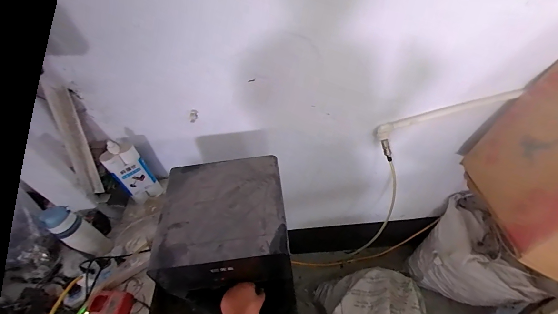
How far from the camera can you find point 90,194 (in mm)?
834

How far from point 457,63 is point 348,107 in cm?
31.7

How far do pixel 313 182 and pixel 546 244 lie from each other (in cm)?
68.8

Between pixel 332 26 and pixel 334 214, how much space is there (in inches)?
34.14

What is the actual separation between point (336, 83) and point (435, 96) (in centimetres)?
30.8

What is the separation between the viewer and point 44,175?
2.326 ft

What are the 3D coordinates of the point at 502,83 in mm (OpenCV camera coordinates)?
(652, -214, 804)

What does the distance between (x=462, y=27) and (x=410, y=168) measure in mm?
587

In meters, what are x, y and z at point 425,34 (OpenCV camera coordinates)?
(0.390, -0.325, 0.731)

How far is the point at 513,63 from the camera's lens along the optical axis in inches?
30.18

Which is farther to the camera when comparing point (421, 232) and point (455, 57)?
point (421, 232)

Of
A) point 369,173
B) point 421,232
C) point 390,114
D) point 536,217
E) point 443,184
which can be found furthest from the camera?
point 421,232

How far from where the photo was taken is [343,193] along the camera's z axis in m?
1.192

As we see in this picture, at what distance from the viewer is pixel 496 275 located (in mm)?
1013

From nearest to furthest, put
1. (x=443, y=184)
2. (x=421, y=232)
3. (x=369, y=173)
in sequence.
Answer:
(x=369, y=173)
(x=443, y=184)
(x=421, y=232)

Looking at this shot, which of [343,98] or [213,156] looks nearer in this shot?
[343,98]

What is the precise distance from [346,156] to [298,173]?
18.8cm

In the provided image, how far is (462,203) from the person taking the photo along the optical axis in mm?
1212

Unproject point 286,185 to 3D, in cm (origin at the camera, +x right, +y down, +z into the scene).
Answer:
(3.0, 11.6, 110.7)

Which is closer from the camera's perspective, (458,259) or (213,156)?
(213,156)

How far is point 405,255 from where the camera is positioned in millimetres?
1496

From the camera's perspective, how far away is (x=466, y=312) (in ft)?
4.231

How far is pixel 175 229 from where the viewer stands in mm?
641
